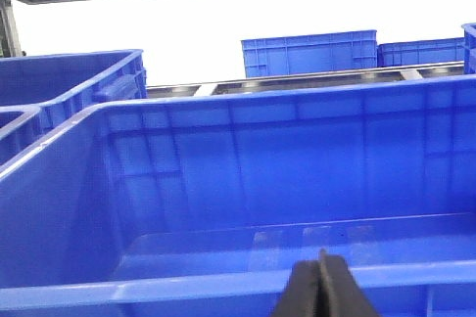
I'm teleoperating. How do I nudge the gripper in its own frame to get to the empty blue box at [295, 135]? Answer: Left: 2.2cm / down: 8.2cm / forward: 39.5cm
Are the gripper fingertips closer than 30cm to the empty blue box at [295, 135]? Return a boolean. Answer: False
